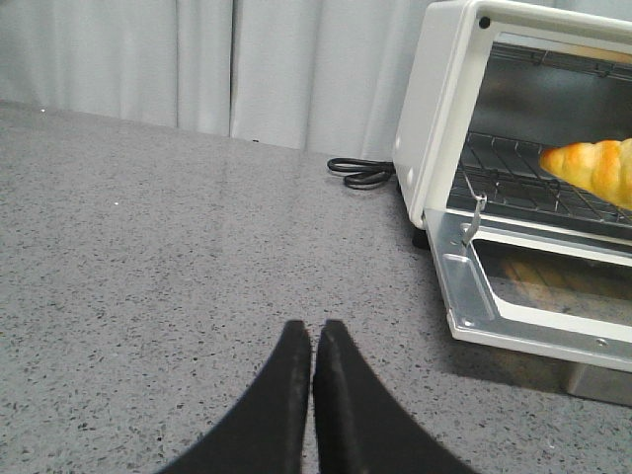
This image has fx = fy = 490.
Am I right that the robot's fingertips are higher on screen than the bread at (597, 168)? No.
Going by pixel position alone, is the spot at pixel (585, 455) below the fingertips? Yes.
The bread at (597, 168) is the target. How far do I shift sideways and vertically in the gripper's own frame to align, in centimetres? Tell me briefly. The gripper should go 21.8cm right and 2.4cm down.
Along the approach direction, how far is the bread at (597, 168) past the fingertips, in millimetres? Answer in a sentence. For the fingertips to be even with the bread at (597, 168), the arm must advance 263mm.
